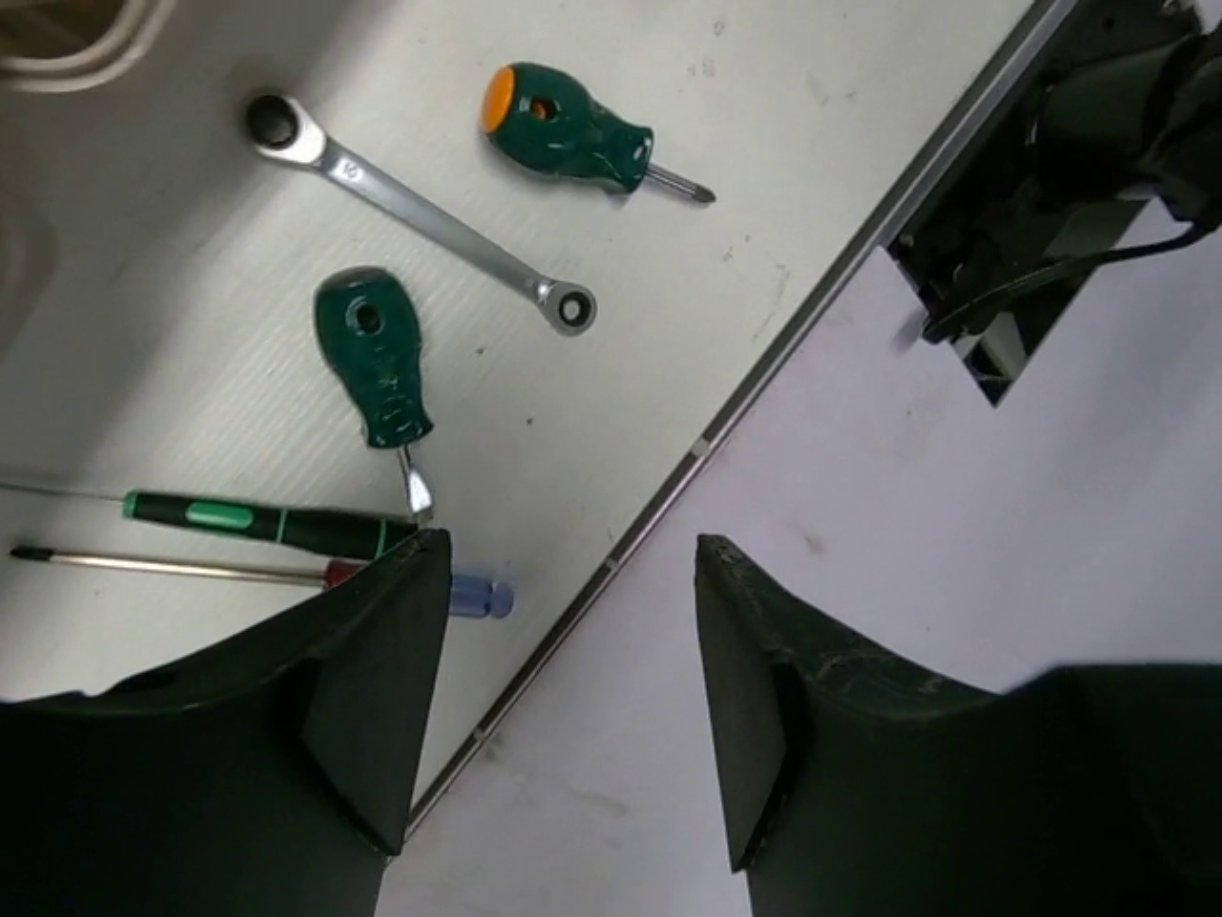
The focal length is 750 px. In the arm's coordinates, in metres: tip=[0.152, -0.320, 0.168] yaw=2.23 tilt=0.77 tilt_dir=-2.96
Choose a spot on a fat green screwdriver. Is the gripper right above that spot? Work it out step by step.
Fat green screwdriver: at (367, 323)
Going straight down, the gripper lands at: (434, 439)
Offset right in the image ≈ -0.022 m
Offset up in the image ≈ 0.041 m
Image right, in the arm's axes = (cos(yaw), sin(yaw)) = (cos(2.23), sin(2.23)) = (-0.612, 0.790)
Image up, in the arm's axes = (-sin(yaw), cos(yaw)) = (-0.790, -0.612)
Move = offset right × image right + offset up × image up = -0.022 × (-0.612, 0.790) + 0.041 × (-0.790, -0.612) = (-0.019, -0.042) m
New position = tip + move = (0.152, -0.320) + (-0.019, -0.042) = (0.133, -0.362) m
Length of the move = √((-0.019)² + (-0.042)²) = 0.046 m
Lined up (within 0.02 m)? 0.046 ≥ 0.02, so no
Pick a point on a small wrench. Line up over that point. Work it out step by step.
Small wrench: at (281, 128)
Going straight down, the gripper lands at: (434, 439)
Offset right in the image ≈ -0.042 m
Offset up in the image ≈ 0.104 m
Image right, in the arm's axes = (cos(yaw), sin(yaw)) = (cos(2.23), sin(2.23)) = (-0.612, 0.790)
Image up, in the arm's axes = (-sin(yaw), cos(yaw)) = (-0.790, -0.612)
Move = offset right × image right + offset up × image up = -0.042 × (-0.612, 0.790) + 0.104 × (-0.790, -0.612) = (-0.056, -0.097) m
New position = tip + move = (0.152, -0.320) + (-0.056, -0.097) = (0.096, -0.417) m
Length of the move = √((-0.056)² + (-0.097)²) = 0.112 m
Lined up before the move (within 0.02 m)? 0.112 ≥ 0.02, so no
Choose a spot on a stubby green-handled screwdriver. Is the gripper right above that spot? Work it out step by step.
Stubby green-handled screwdriver: at (541, 115)
Going straight down, the gripper lands at: (434, 439)
Offset right in the image ≈ 0.038 m
Offset up in the image ≈ 0.109 m
Image right, in the arm's axes = (cos(yaw), sin(yaw)) = (cos(2.23), sin(2.23)) = (-0.612, 0.790)
Image up, in the arm's axes = (-sin(yaw), cos(yaw)) = (-0.790, -0.612)
Move = offset right × image right + offset up × image up = 0.038 × (-0.612, 0.790) + 0.109 × (-0.790, -0.612) = (-0.109, -0.037) m
New position = tip + move = (0.152, -0.320) + (-0.109, -0.037) = (0.043, -0.357) m
Length of the move = √((-0.109)² + (-0.037)²) = 0.115 m
Lined up (within 0.02 m)? 0.115 ≥ 0.02, so no
